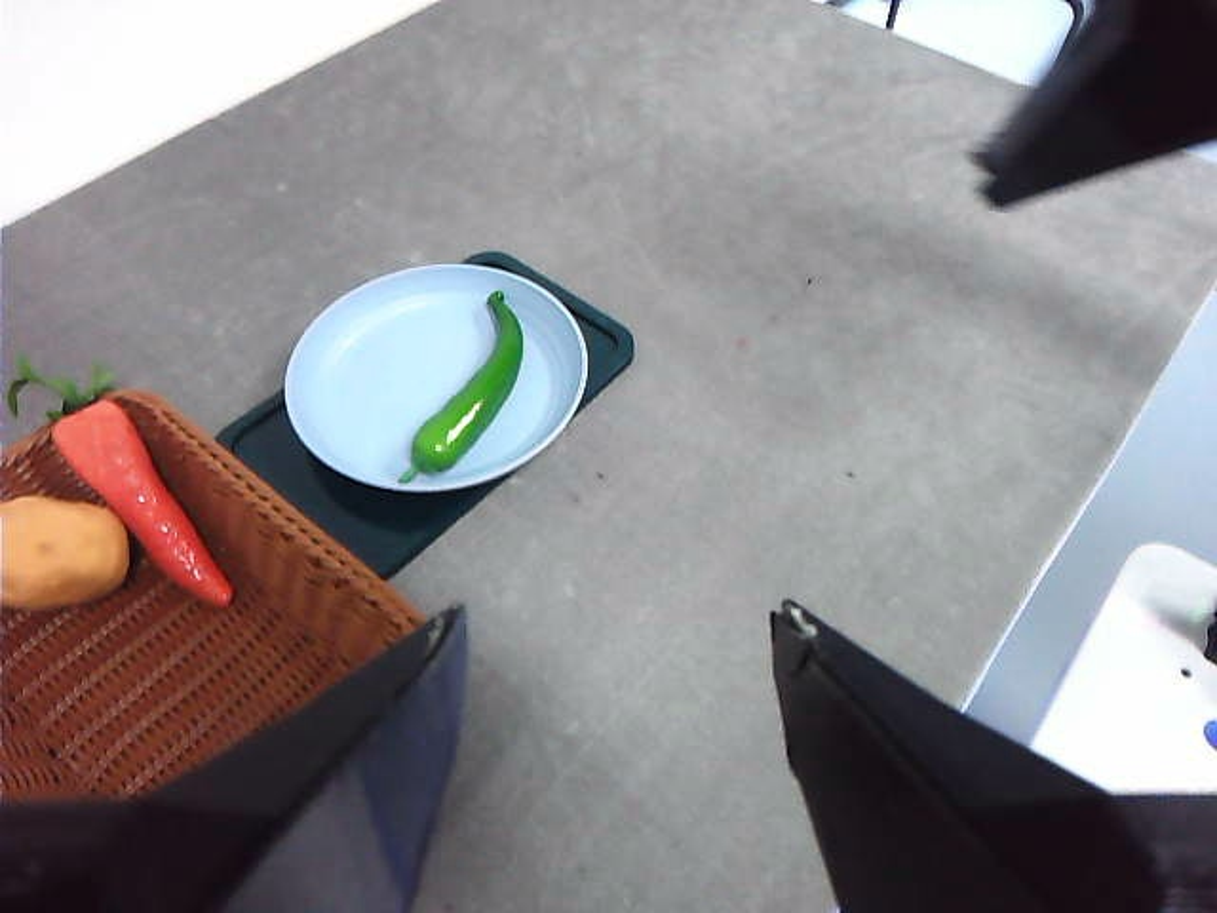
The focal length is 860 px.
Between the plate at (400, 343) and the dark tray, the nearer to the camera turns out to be the dark tray.
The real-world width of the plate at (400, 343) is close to 19.9 cm.
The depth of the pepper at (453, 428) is 55.9 cm.
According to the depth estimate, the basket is 46.1 cm from the camera.
